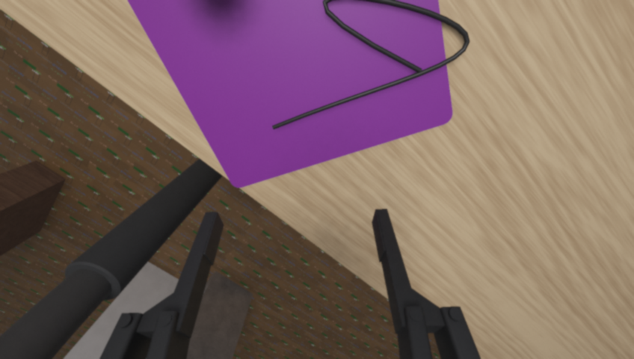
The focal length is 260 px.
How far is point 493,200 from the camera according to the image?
1.109 feet

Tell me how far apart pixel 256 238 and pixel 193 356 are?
0.661 metres

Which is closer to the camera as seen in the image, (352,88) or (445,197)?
(352,88)

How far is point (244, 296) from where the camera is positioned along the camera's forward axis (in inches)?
69.01

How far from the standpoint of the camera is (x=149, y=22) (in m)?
0.264

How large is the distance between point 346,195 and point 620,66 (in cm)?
31.5

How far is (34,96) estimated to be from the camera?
1.256 meters

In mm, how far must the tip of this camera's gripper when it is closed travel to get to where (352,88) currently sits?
196

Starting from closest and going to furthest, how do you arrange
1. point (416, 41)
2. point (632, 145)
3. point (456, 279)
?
point (416, 41), point (632, 145), point (456, 279)

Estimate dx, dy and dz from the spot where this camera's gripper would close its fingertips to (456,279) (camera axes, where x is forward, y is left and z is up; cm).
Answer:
(26.9, -23.2, -13.8)

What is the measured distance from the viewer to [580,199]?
33.0 centimetres

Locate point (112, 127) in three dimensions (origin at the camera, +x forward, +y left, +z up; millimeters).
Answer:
(1306, 1046, 266)

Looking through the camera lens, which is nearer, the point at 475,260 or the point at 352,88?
the point at 352,88

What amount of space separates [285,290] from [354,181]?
1.663 metres

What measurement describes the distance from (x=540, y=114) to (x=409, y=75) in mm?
157

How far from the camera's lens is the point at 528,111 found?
285 millimetres

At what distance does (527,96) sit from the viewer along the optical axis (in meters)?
0.278

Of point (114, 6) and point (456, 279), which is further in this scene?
point (456, 279)

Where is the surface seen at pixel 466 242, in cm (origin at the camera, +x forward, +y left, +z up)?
(37.1, -21.8, -9.2)

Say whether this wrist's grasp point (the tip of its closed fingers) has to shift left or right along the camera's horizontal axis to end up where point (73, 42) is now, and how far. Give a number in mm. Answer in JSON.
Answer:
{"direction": "left", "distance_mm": 255}

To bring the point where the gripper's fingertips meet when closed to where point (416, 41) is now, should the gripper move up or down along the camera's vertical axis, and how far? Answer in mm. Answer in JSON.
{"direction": "up", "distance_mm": 160}

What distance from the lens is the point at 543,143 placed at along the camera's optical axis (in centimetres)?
30.1

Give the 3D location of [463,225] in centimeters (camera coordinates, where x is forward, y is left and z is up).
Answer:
(35.8, -20.6, -6.5)

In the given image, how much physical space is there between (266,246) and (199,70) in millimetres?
1447

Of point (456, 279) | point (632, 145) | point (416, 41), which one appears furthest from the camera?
point (456, 279)

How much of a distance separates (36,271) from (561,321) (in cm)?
284.4

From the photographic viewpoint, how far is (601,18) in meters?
0.244
